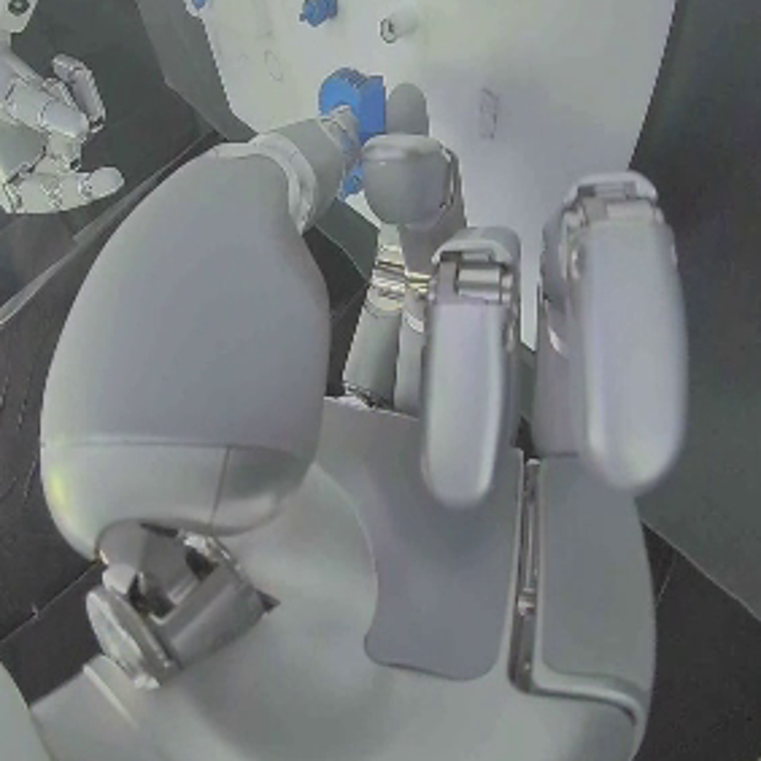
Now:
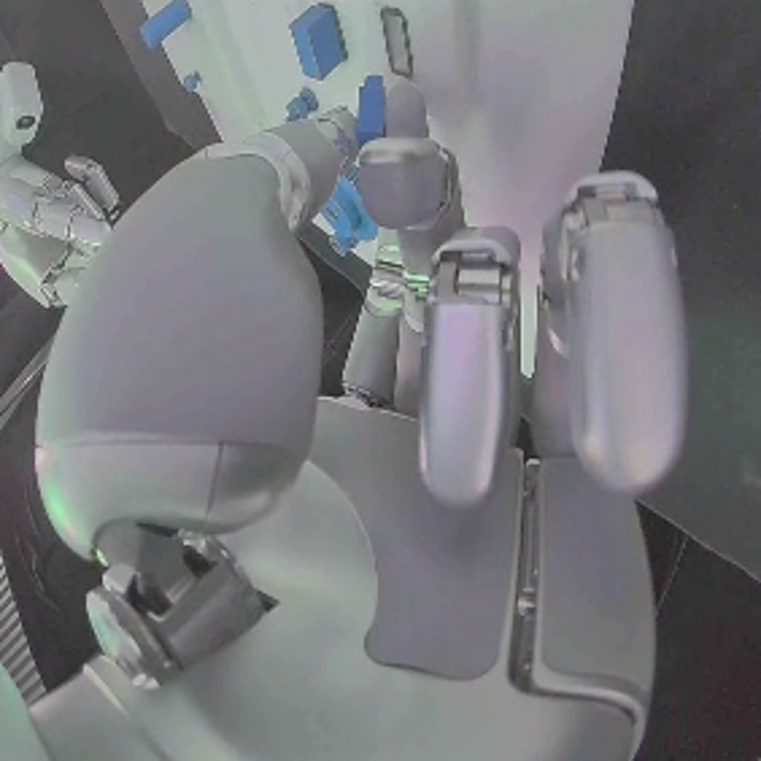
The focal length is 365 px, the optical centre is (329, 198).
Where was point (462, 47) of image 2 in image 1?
out of view
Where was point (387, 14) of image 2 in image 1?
out of view
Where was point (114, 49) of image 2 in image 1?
[123, 3]
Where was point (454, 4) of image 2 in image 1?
out of view
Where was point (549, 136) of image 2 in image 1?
[609, 4]
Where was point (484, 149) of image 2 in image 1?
[531, 32]
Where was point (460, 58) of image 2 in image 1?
out of view
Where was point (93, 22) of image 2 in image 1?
out of view
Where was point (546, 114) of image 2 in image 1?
out of view
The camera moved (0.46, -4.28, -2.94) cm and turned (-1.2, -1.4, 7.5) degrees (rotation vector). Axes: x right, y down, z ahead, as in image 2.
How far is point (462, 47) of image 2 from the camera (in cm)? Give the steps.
Same point in image 1: out of view, so can't triangulate
Depth by eye ~ 11.5 cm
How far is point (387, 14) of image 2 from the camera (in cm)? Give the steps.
Same point in image 1: out of view, so can't triangulate
Depth by eye ~ 12.6 cm
